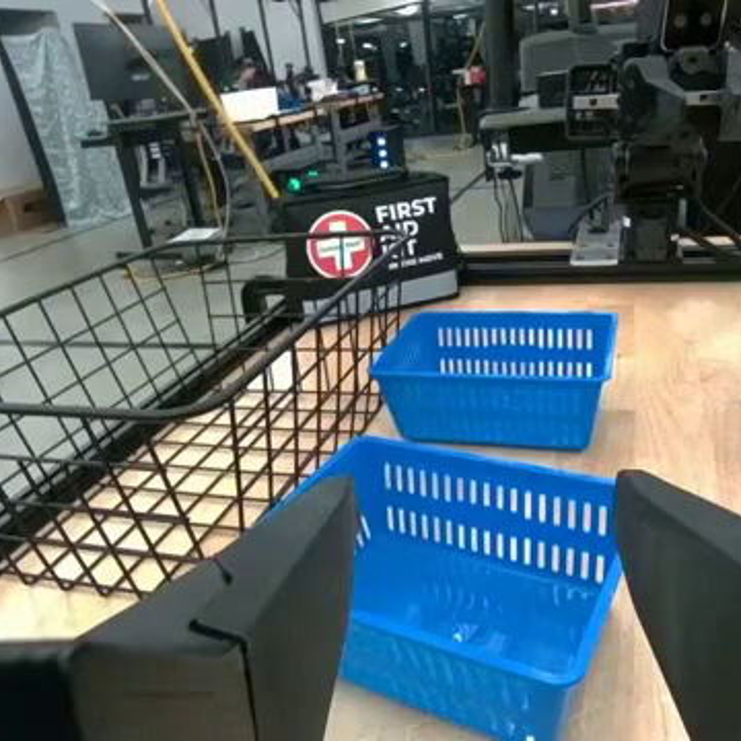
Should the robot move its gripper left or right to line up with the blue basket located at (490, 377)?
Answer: right
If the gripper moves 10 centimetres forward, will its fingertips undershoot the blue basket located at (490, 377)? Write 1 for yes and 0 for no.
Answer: 1
